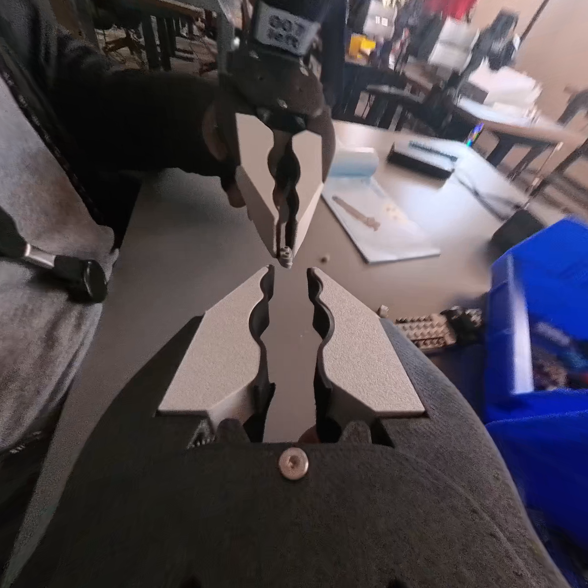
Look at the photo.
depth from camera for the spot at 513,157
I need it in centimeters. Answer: I'd say 354 centimeters.
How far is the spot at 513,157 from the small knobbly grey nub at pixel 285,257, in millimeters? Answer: My estimate is 5011 millimeters.
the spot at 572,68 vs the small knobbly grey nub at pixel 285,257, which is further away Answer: The more distant is the spot at 572,68.
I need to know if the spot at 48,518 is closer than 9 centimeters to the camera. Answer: No.
